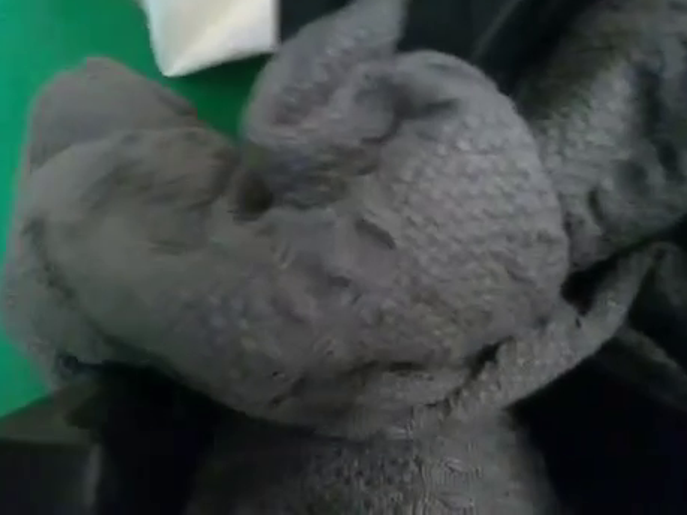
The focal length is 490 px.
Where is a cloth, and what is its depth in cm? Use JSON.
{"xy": [368, 270], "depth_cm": 6.2}
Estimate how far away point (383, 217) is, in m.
0.062
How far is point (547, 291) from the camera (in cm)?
6.8
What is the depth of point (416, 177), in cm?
6.2
